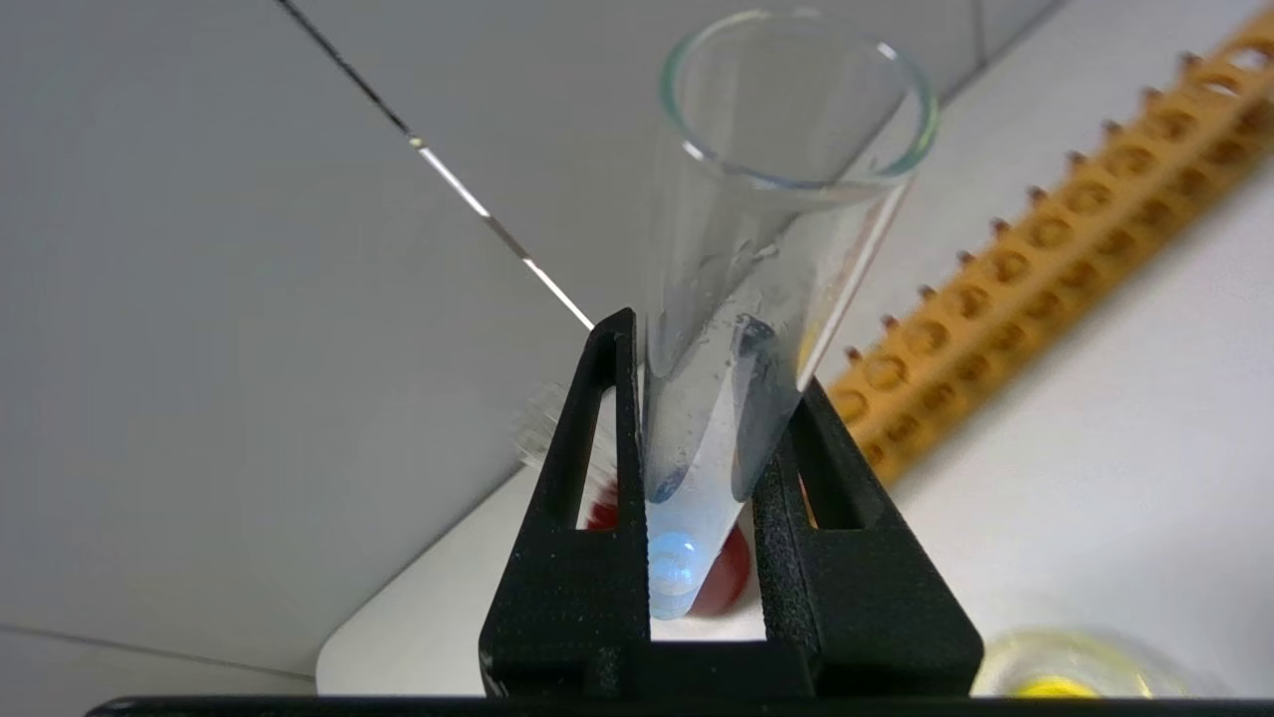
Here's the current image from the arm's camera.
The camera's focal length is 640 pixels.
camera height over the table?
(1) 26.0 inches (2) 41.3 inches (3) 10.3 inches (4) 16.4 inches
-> 4
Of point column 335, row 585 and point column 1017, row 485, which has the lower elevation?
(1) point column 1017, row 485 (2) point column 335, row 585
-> 1
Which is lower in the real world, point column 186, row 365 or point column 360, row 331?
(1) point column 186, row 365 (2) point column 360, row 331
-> 2
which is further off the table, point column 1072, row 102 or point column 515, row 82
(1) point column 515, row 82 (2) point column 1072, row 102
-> 1
